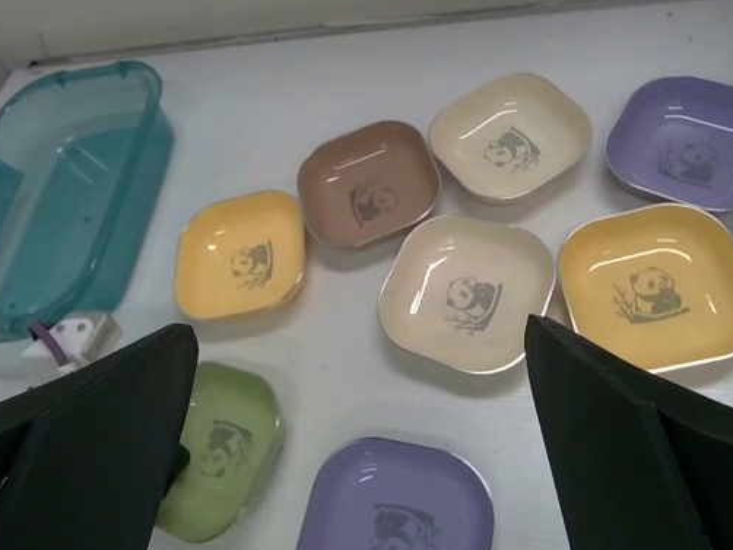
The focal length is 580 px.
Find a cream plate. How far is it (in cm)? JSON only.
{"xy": [466, 283], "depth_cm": 54.4}
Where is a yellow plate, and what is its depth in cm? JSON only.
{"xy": [660, 288], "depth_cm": 49.4}
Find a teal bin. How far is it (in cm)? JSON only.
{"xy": [41, 229], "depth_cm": 73.2}
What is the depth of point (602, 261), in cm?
51.4
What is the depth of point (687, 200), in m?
0.52
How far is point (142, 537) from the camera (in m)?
0.12
